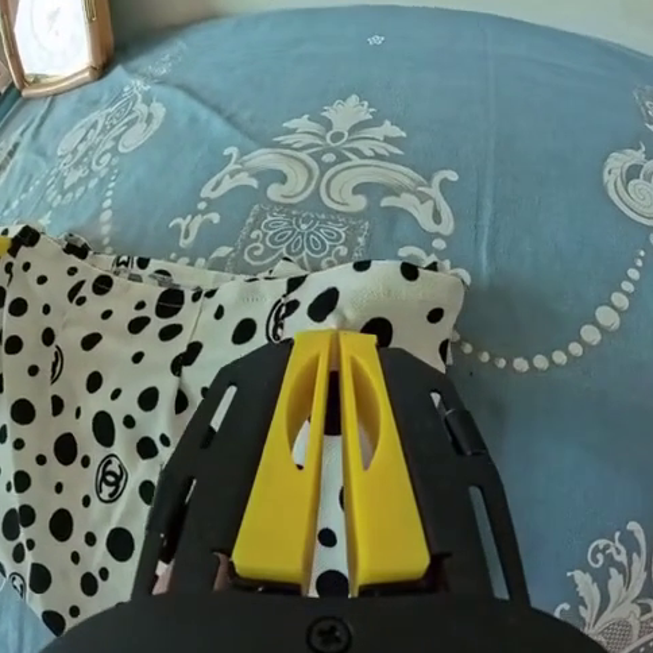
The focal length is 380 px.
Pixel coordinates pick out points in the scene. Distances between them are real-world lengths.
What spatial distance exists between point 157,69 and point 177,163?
333mm

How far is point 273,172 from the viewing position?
39.1 centimetres

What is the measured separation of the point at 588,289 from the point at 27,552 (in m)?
0.55

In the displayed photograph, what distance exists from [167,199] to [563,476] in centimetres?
47.5

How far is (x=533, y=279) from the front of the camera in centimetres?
28.4

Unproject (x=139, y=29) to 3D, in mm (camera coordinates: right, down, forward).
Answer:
(-431, -690, 660)

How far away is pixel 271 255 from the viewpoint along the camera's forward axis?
1.135ft

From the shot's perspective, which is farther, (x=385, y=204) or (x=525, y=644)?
(x=385, y=204)

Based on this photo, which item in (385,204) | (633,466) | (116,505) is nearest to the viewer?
(633,466)

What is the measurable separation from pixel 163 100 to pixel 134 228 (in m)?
0.27

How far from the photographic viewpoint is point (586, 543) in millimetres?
194

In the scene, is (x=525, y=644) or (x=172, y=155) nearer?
(x=525, y=644)

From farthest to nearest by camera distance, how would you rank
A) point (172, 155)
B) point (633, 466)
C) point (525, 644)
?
point (172, 155), point (633, 466), point (525, 644)

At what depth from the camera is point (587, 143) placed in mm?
329

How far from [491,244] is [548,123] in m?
0.20

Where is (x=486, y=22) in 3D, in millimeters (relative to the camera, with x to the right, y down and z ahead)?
(244, -475, 448)

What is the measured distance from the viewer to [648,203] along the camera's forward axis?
11.32 inches

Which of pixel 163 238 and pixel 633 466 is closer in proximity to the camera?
pixel 633 466

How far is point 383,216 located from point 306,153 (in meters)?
0.13

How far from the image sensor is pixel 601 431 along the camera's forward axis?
22.4 centimetres

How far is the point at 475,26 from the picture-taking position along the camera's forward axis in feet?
1.46

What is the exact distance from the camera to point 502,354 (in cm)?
26.5

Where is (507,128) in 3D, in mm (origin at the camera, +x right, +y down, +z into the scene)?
(196, -217, 355)
